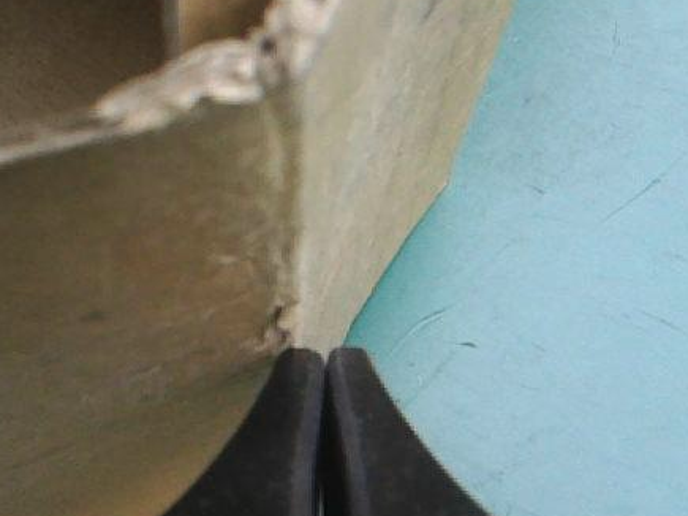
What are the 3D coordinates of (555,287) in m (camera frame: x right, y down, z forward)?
(0.065, 0.009, 0.246)

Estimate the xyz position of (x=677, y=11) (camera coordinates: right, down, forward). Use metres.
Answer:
(0.118, -0.087, 0.278)

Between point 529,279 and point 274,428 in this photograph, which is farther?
point 529,279

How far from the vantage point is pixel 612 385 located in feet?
0.777

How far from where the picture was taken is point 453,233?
25.1cm

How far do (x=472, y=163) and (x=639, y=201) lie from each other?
54 mm

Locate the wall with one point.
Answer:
[49,333]

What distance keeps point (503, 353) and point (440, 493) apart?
161 mm

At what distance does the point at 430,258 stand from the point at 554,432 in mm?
61

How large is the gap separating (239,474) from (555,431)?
16.5 cm

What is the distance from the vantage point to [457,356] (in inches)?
9.35

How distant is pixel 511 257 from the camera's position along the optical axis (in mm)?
249

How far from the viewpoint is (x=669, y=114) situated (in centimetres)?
26.6

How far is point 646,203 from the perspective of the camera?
0.841 feet

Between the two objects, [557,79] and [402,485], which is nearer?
[402,485]

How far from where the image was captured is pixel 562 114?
0.871 feet

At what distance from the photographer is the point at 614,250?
25.1cm

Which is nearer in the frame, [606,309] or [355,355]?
[355,355]
